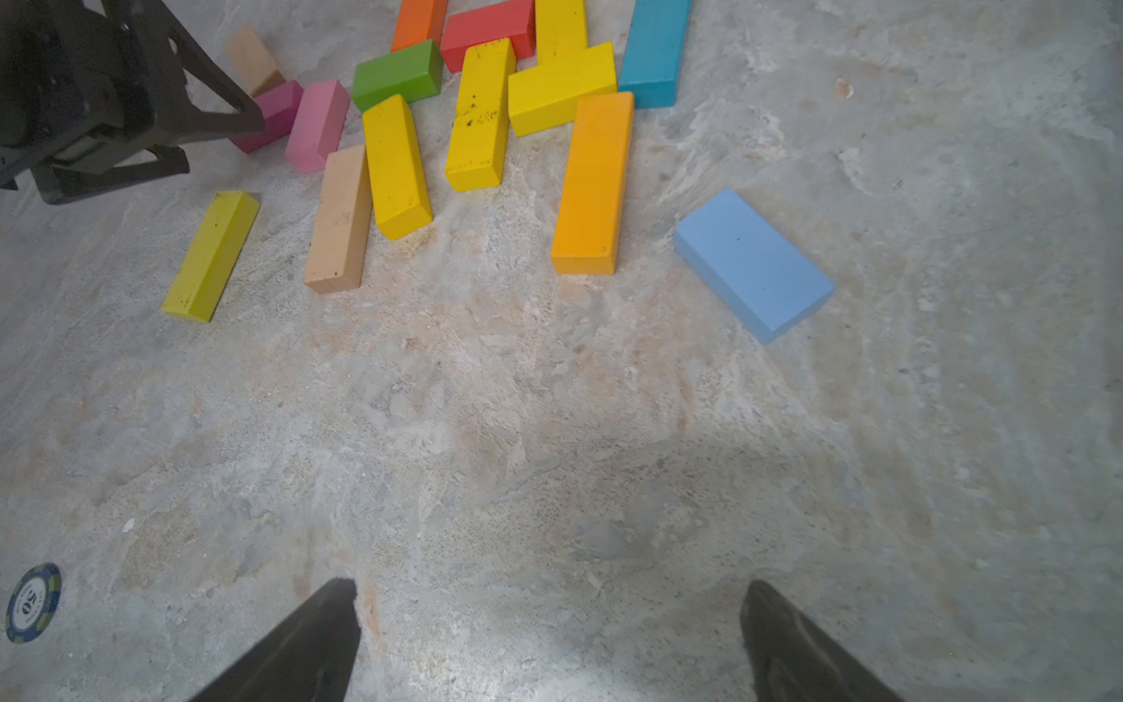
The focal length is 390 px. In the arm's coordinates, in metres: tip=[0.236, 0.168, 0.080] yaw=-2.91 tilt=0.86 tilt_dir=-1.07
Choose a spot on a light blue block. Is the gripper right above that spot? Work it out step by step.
Light blue block: pixel (753, 264)
Spot straight below the gripper: (598, 569)
Gap right in the image ≈ 0.071 m
Gap up in the image ≈ 0.110 m
Image right, in the arm's axes = (cos(yaw), sin(yaw)) = (cos(-2.91), sin(-2.91)) = (-0.973, -0.230)
Image up, in the arm's axes = (-sin(yaw), cos(yaw)) = (0.230, -0.973)
Move = gap right × image right + gap up × image up = 0.071 × (-0.973, -0.230) + 0.110 × (0.230, -0.973) = (-0.044, -0.123) m
Target = tip + move = (0.236, 0.168) + (-0.044, -0.123) = (0.192, 0.045) m
Length of the move = √((-0.044)² + (-0.123)²) = 0.131 m
Lined up (within 0.02 m)? 0.131 ≥ 0.02, so no
